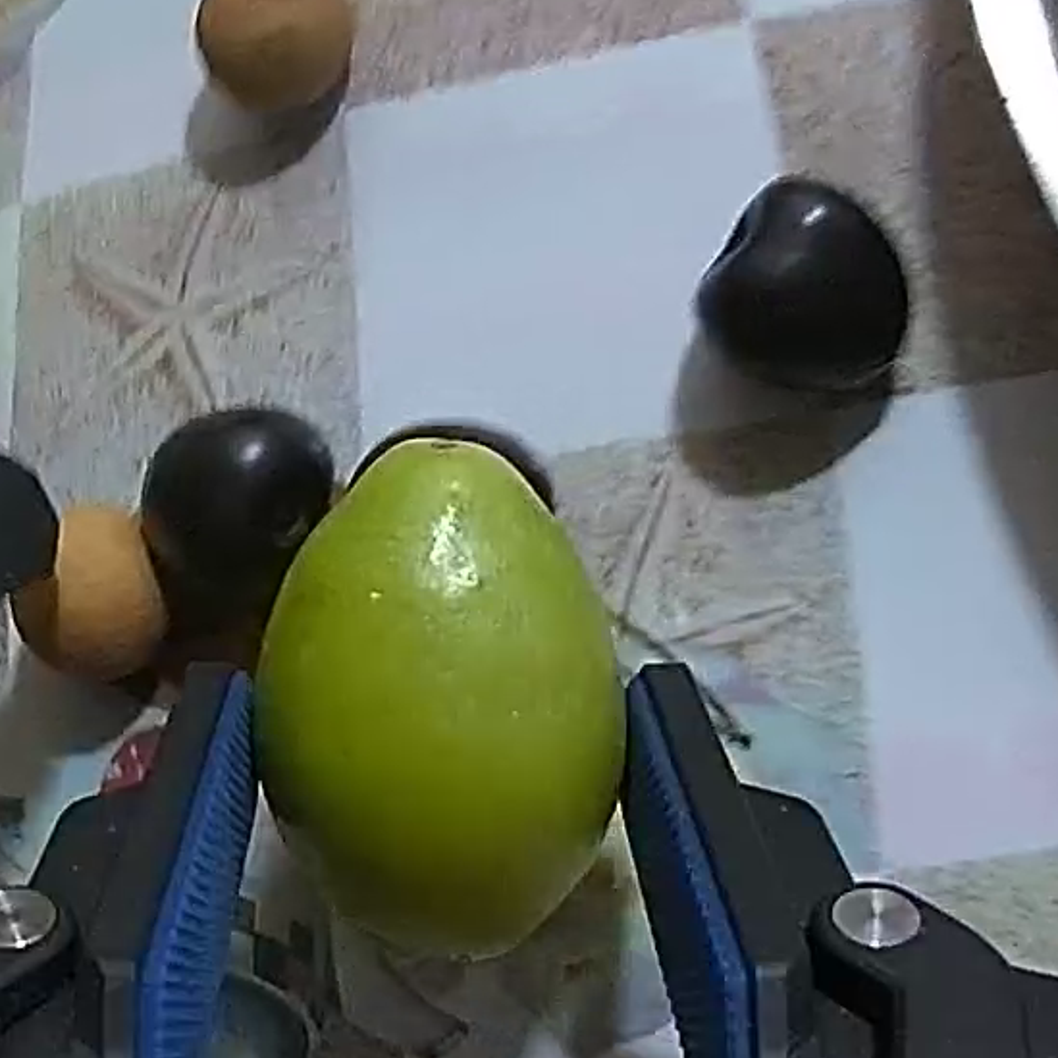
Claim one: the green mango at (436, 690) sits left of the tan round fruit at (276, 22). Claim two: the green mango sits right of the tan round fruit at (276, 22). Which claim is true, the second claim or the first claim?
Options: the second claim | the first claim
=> the second claim
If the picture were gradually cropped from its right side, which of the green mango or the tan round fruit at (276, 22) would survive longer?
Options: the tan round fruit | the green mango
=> the tan round fruit
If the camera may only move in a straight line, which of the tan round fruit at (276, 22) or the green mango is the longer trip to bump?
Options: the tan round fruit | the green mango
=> the tan round fruit
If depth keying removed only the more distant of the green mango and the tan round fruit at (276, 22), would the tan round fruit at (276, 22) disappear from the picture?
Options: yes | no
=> yes
